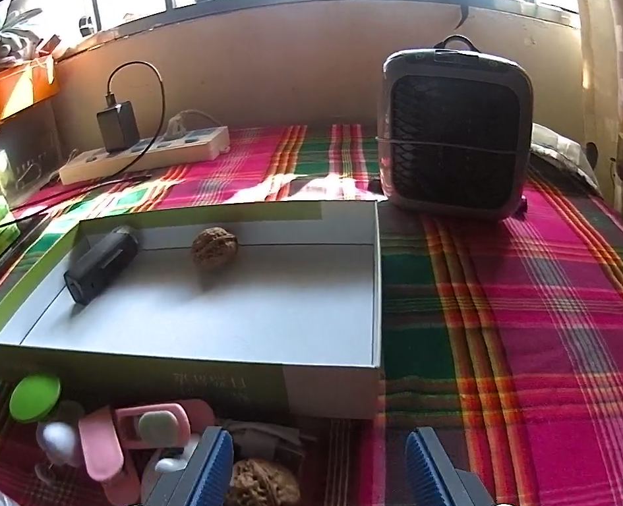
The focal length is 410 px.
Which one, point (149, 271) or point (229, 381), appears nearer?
point (229, 381)

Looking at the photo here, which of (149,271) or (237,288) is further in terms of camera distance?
(149,271)

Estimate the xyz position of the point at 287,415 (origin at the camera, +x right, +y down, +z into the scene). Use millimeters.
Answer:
(-11, 71, 168)

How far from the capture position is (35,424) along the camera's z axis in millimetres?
171

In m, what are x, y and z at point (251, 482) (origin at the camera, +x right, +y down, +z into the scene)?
(-0.021, 0.078, 0.122)

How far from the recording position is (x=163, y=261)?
11.33 inches

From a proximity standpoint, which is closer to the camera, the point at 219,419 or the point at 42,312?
the point at 219,419

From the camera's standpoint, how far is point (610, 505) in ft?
0.364

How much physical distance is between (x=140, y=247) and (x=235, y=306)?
118 mm

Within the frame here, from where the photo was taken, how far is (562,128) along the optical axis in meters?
0.540

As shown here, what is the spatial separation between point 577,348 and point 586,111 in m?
0.401

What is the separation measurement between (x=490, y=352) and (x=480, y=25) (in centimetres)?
51.8

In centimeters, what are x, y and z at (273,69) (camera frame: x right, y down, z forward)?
(-5.7, -28.3, 57.5)

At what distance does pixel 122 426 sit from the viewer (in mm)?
149

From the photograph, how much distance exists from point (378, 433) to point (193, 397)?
0.084 m

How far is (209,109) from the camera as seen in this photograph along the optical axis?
614mm

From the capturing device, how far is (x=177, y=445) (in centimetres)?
13.5

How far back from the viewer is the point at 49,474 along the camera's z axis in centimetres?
14.0

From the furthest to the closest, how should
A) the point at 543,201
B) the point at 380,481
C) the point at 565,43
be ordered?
the point at 565,43 → the point at 543,201 → the point at 380,481

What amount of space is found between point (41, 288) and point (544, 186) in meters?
0.470

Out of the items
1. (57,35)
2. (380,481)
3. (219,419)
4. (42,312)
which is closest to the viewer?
(380,481)

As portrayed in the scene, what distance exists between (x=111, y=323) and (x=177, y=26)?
1.720 feet

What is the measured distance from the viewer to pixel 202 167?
0.465 metres
